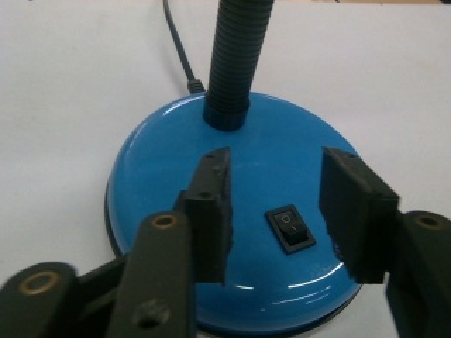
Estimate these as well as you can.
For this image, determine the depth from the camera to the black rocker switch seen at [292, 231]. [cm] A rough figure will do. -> 13
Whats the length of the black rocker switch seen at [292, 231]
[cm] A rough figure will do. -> 2
